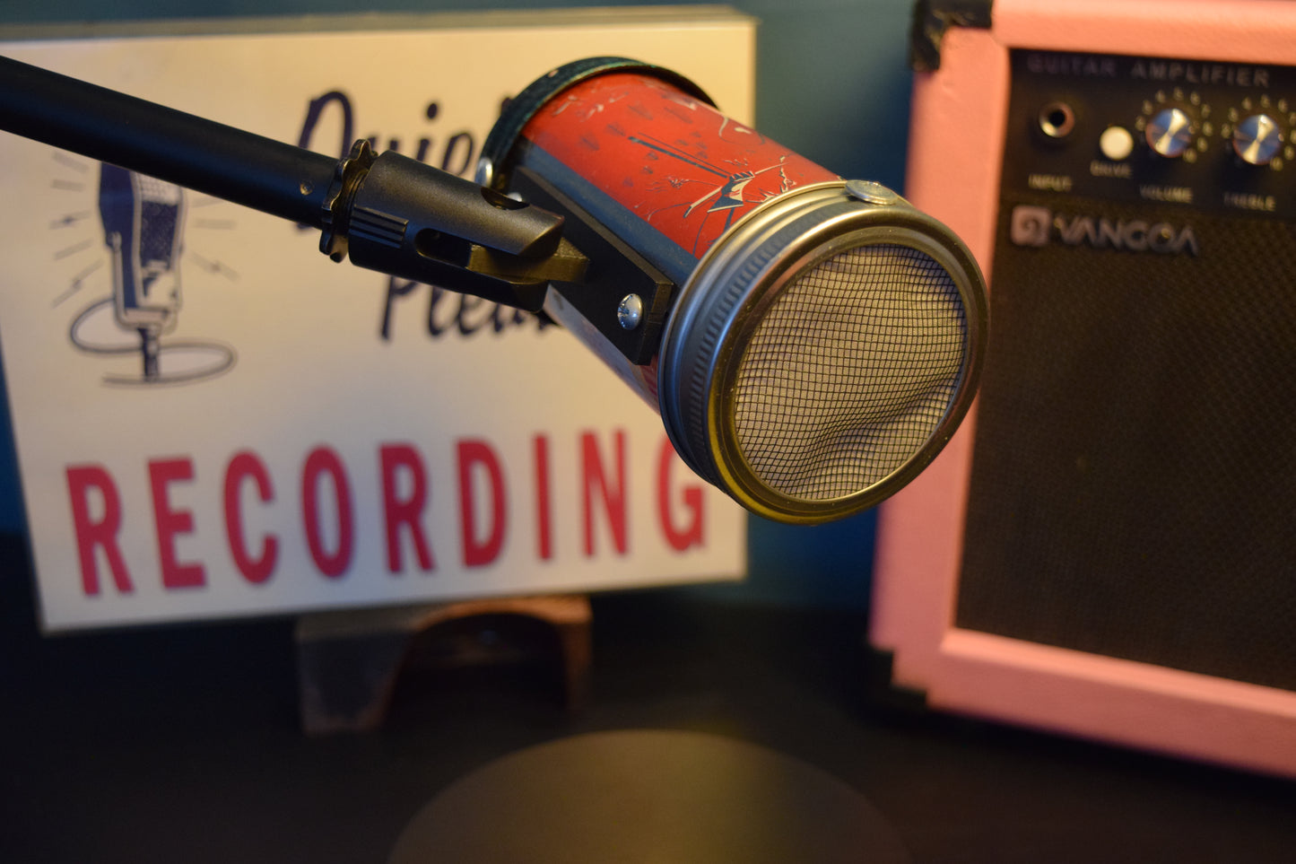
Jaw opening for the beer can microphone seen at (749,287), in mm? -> 72
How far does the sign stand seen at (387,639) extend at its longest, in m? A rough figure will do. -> 0.12
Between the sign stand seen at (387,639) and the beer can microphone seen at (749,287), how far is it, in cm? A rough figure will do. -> 32
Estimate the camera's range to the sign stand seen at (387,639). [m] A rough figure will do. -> 0.67
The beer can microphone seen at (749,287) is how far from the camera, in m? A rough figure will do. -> 0.40
